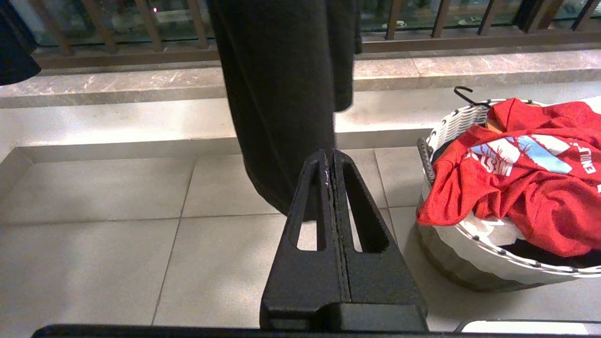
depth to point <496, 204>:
46.5 cm
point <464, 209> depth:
42.9 cm
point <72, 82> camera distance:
83.2 cm
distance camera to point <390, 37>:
83.4 cm
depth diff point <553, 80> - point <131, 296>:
10.9 cm
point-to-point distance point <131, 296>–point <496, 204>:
77.6 cm
